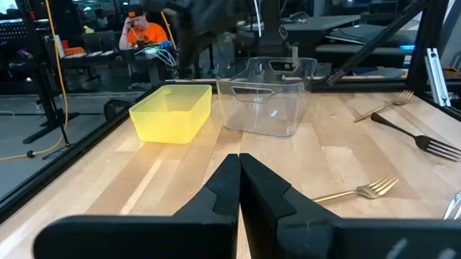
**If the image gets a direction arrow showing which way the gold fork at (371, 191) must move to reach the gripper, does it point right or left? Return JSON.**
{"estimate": "left"}

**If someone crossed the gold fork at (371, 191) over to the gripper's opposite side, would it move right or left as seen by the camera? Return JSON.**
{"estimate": "left"}

